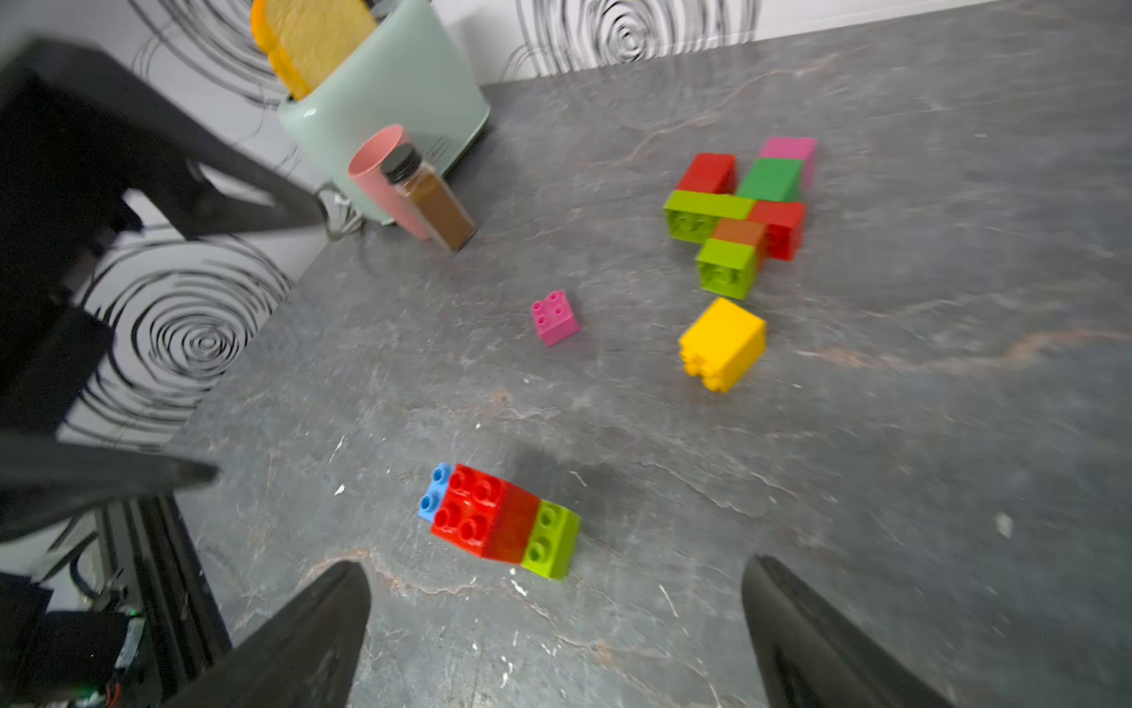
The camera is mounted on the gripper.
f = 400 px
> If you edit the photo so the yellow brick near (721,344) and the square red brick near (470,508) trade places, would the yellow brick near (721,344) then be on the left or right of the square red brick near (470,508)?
Left
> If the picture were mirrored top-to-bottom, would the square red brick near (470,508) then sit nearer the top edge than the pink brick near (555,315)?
Yes
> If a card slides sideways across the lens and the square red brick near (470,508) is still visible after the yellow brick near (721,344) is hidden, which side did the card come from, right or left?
Right
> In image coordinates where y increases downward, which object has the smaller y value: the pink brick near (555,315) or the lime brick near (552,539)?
The pink brick
